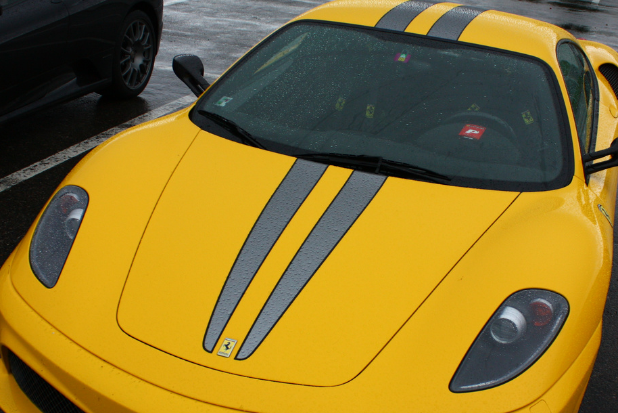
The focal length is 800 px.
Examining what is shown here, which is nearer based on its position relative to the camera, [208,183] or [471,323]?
[471,323]

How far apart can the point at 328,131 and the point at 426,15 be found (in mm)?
848

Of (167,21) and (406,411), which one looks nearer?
(406,411)

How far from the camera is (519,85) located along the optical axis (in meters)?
3.22

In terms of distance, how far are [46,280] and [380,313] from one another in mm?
1046

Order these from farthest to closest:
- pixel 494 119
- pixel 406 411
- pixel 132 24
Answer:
1. pixel 132 24
2. pixel 494 119
3. pixel 406 411

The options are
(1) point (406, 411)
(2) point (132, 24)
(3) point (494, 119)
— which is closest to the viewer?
(1) point (406, 411)

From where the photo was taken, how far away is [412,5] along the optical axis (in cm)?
366

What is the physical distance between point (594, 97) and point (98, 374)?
2.91 meters

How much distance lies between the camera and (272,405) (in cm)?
206

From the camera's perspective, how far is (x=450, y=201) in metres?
2.74

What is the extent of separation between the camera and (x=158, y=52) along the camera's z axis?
8003 mm

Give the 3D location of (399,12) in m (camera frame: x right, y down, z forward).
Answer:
(0.41, -0.86, 3.58)

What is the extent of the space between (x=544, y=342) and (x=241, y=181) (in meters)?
1.17

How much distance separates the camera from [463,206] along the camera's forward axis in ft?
8.94

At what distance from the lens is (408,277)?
7.97 ft

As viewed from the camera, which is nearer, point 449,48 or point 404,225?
point 404,225

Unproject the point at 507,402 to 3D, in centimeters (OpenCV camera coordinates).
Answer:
(54, 53, 211)

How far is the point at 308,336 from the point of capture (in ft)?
7.35

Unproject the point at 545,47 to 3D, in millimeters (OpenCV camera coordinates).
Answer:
(1029, -689, 3449)

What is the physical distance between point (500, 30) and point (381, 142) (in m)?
0.92

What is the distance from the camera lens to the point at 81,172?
120 inches

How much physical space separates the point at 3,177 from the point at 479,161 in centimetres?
311
